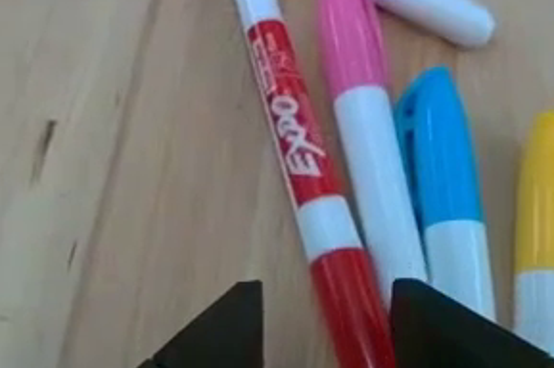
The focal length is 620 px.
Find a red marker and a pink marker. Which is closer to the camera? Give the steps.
Red marker: at (342, 271), depth ≈ 11.8 cm
Pink marker: at (351, 33), depth ≈ 14.2 cm
Comparison: 11.8 < 14.2
Closer to the camera: red marker
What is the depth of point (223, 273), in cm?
12.8
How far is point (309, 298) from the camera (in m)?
0.125
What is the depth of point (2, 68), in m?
0.150
